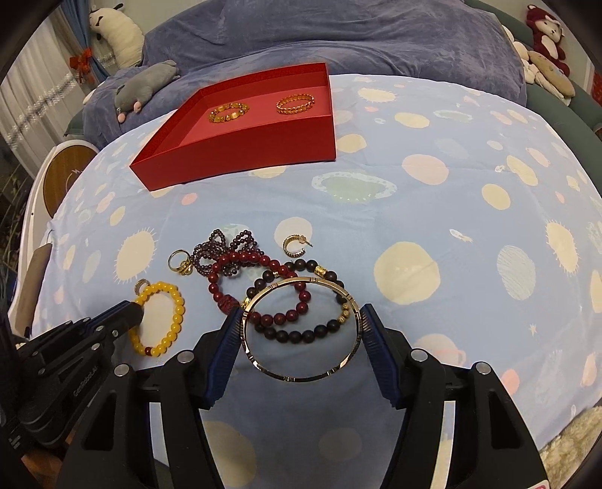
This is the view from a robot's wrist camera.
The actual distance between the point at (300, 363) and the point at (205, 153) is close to 20.6 cm.
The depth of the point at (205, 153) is 20.4 cm.
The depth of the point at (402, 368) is 7.1 cm.
